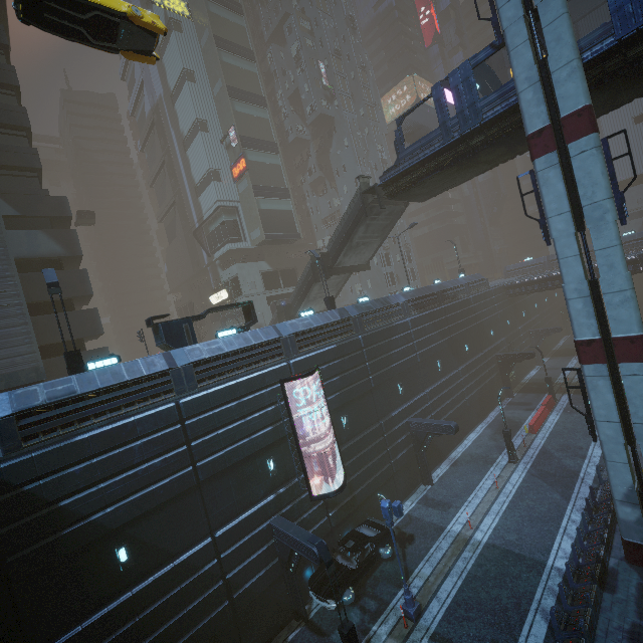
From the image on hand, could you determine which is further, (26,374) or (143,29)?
(26,374)

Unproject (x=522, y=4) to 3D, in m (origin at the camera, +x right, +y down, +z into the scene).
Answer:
(8.19, -12.89, 13.08)

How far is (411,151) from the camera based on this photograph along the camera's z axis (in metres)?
18.8

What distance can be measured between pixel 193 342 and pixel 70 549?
927cm

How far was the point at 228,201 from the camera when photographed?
128 feet

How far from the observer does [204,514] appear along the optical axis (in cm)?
1387

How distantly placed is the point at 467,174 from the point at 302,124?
41255 mm

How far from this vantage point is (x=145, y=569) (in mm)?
12227

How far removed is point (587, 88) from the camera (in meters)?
12.2

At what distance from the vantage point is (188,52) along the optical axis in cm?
3838

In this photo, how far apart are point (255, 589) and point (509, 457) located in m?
19.1

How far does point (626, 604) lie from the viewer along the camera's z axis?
12.6 meters

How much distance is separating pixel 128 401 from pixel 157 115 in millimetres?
48343

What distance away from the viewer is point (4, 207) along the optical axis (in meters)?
21.6

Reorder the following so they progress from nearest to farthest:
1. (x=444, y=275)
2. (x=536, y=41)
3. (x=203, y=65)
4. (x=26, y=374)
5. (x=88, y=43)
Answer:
(x=88, y=43), (x=536, y=41), (x=26, y=374), (x=203, y=65), (x=444, y=275)

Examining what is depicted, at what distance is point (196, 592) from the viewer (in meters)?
13.0

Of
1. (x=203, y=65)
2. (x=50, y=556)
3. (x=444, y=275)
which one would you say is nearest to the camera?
(x=50, y=556)

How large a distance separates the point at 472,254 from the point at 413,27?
50.8 metres

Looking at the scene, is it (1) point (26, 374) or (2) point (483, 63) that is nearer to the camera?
(2) point (483, 63)

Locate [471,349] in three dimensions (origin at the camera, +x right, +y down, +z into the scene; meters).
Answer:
(15.11, 2.78, 32.34)

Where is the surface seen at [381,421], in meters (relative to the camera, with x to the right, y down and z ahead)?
(4.08, 6.82, 21.92)

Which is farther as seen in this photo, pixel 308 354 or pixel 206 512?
pixel 308 354

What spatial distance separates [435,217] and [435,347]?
4931 centimetres
